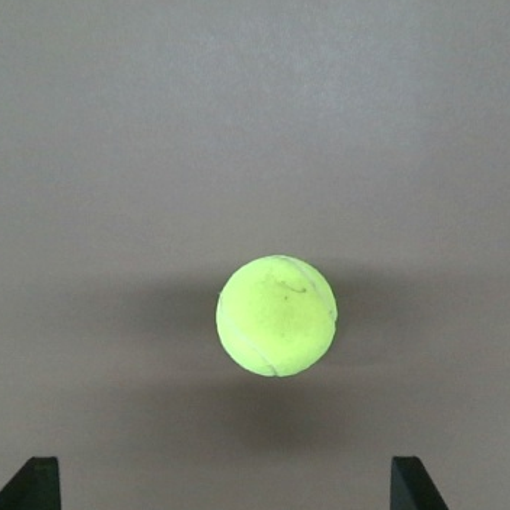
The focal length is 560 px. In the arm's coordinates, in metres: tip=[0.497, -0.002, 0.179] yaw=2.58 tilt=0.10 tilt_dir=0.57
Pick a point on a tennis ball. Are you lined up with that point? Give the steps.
Tennis ball: pixel (276, 309)
Going straight down, the gripper lands at: (253, 326)
Error right in the picture ≈ 0.012 m
Error up in the picture ≈ 0.010 m
Picture right, in the arm's axes = (cos(yaw), sin(yaw)) = (cos(2.58), sin(2.58)) = (-0.846, 0.533)
Picture up, in the arm's axes = (-sin(yaw), cos(yaw)) = (-0.533, -0.846)
Move = error right × picture right + error up × picture up = 0.012 × (-0.846, 0.533) + 0.010 × (-0.533, -0.846) = (-0.015, -0.002) m
New position = tip + move = (0.497, -0.002) + (-0.015, -0.002) = (0.482, -0.004) m
Distance to move = √((-0.015)² + (-0.002)²) = 0.015 m
Lined up (within 0.02 m)? 0.015 < 0.02, so yes
